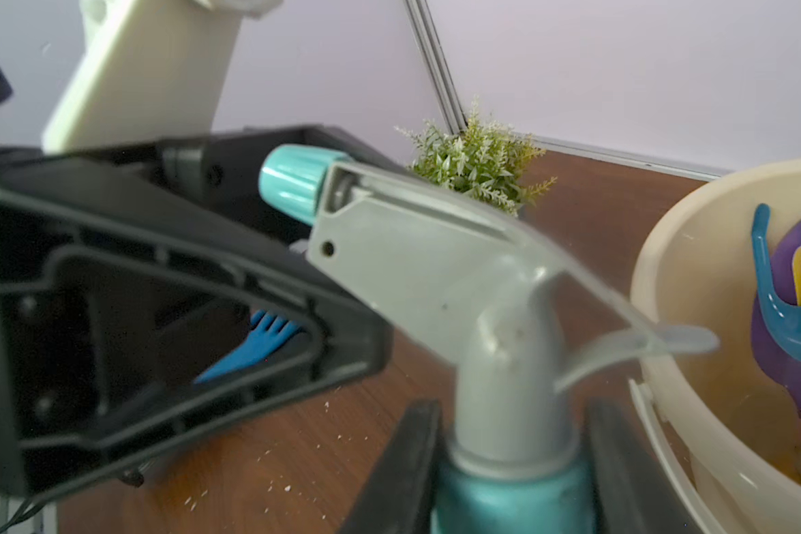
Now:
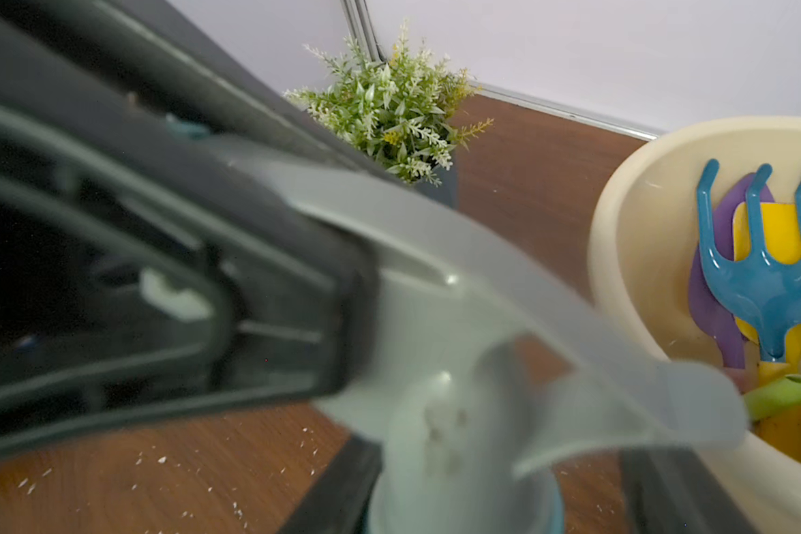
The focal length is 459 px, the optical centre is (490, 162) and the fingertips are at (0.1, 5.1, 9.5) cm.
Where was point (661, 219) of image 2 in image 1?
[719, 266]
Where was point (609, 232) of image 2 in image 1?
[652, 271]
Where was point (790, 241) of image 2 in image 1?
out of view
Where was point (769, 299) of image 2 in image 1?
out of view
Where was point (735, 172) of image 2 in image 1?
[792, 216]
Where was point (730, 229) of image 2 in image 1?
[790, 273]
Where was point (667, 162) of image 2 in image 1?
[716, 207]
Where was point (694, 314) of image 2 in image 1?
[762, 363]
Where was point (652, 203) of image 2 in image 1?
[704, 250]
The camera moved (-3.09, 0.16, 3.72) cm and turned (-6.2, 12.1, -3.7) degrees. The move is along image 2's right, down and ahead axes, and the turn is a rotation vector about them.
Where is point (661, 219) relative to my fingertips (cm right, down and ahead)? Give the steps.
In image 1: (719, 266)
Lens distortion: small
With the camera's turn undone = (719, 266) rotated by (6.2, -12.1, 3.7) degrees = (600, 219)
Parallax in x = 600 - 661 = -61 px
Pixels from centre = 600 - 490 = 110 px
Depth = (focal length × move right - pixels from centre × move ahead) / parallax = (459 × (-3.09) - 110 × 3.72) / (-61) = (-1418.31 - 409.2) / (-61) = -1827.51 / (-61) = 30.0 cm
Right of the camera ≈ 11.1 cm
Down from the camera ≈ 3.5 cm
From the fingertips = (right, down, depth) - fingertips = (11.1, 3.5, 30.0) - (0.1, 5.1, 9.5) = (11.0, -1.6, 20.5) cm
Would the fingertips close on that exact spot? no
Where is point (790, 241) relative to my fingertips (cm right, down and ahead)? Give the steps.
In image 1: out of view, so can't triangulate
Estimated depth ≈ 28.6 cm
Right of the camera ≈ 18.6 cm
Down from the camera ≈ 4.5 cm
From the fingertips = (right, down, depth) - fingertips = (18.6, 4.5, 28.6) - (0.1, 5.1, 9.5) = (18.5, -0.6, 19.1) cm
Would the fingertips close on that exact spot? no
